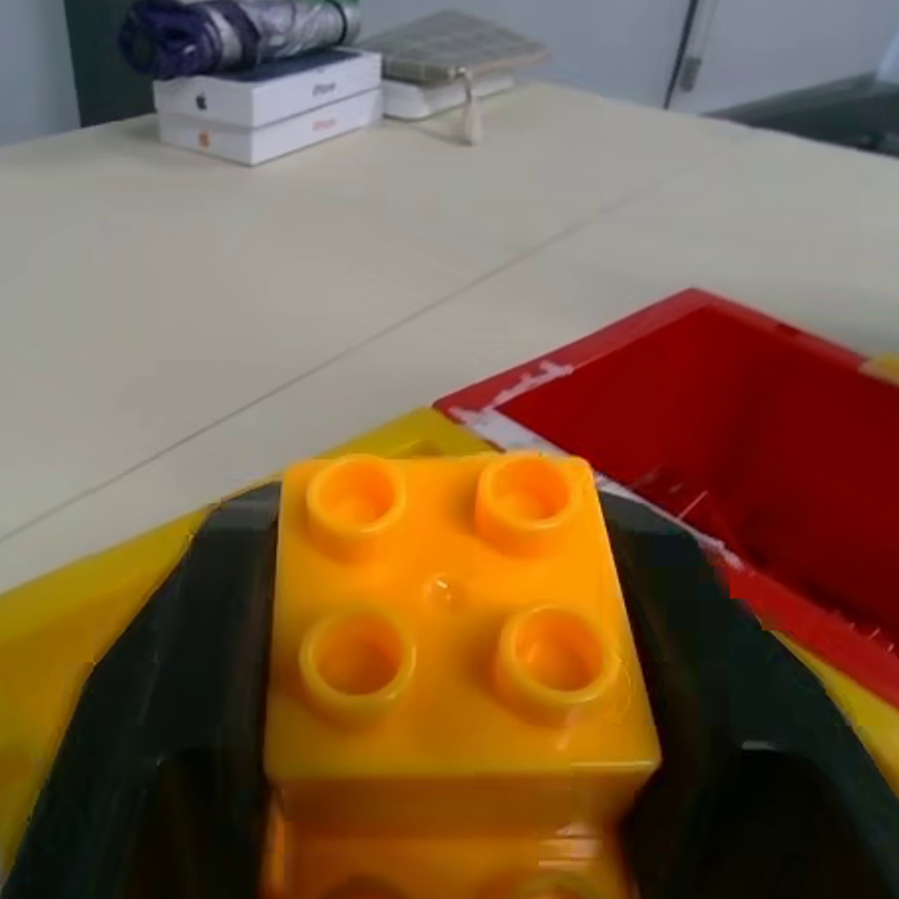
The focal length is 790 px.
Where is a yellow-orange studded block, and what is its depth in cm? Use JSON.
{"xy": [456, 683], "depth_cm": 6.7}
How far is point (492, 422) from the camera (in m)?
0.184
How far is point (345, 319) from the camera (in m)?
0.385
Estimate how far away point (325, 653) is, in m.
0.068
